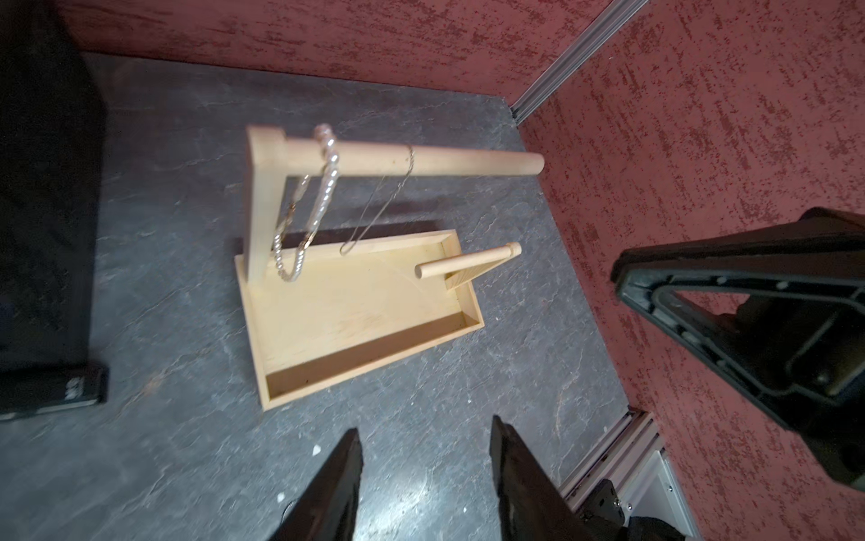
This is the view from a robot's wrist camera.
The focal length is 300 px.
- Still short of the jewelry display stand at [374, 305] after the jaws advance 20 centimeters straight ahead?
- Yep
- Which way is the jewelry display stand at [374, 305], left or right of the gripper jaws?
- Left
